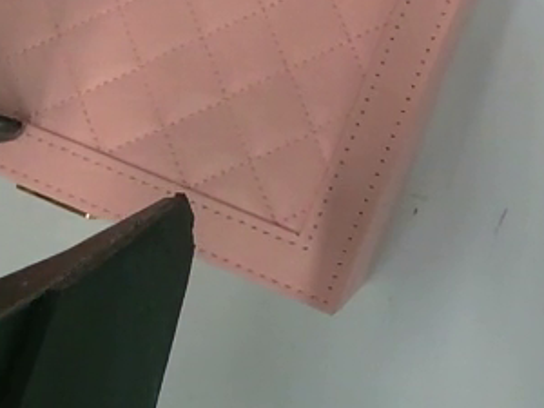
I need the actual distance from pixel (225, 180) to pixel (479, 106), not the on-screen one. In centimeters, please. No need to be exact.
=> 15
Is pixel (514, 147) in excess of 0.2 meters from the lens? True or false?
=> True
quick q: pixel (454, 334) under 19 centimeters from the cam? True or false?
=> False
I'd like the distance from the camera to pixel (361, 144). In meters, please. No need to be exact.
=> 0.24
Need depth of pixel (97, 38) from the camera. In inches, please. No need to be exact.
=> 10
